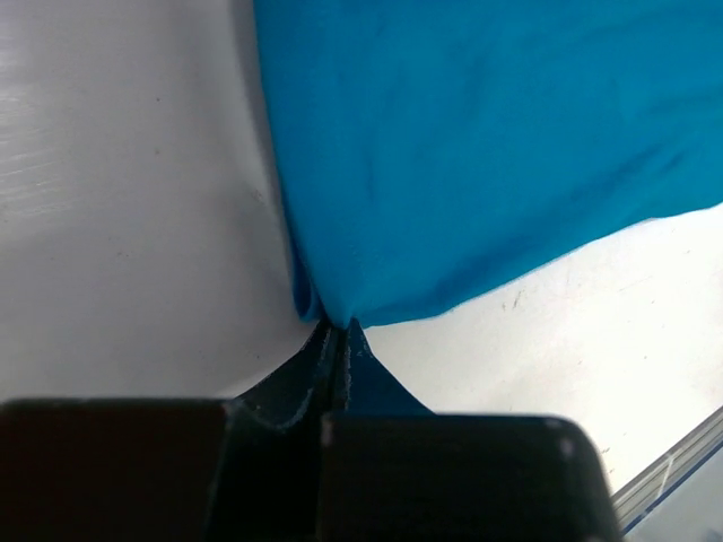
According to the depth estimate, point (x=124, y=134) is 3.9 inches from the camera.
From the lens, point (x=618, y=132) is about 7.4 inches away.
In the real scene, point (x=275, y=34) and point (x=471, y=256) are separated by 4.2 inches, point to point.
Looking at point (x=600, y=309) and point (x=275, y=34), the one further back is point (x=600, y=309).
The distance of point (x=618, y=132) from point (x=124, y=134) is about 7.4 inches.
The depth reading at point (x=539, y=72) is 6.0 inches.
